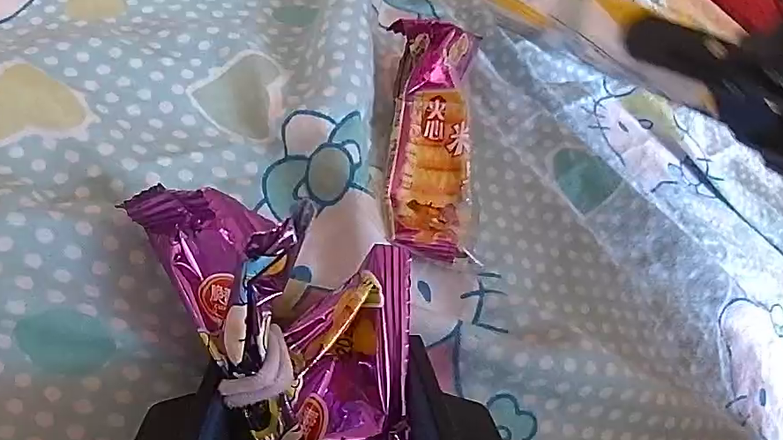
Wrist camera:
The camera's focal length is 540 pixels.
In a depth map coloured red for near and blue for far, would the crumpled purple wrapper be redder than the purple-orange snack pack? yes
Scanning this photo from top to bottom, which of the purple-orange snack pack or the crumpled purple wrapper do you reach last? the crumpled purple wrapper
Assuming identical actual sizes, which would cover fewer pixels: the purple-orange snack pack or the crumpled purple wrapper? the purple-orange snack pack
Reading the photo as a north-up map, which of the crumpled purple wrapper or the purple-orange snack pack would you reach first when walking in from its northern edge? the purple-orange snack pack
